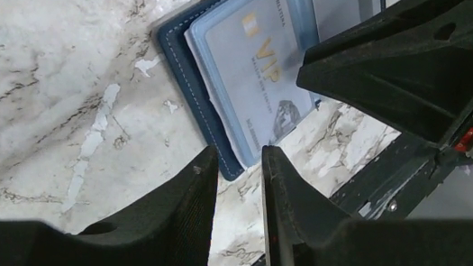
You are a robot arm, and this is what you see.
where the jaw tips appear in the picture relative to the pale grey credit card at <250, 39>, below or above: below
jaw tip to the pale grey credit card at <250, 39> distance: 2.9 in
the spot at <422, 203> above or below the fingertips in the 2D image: below
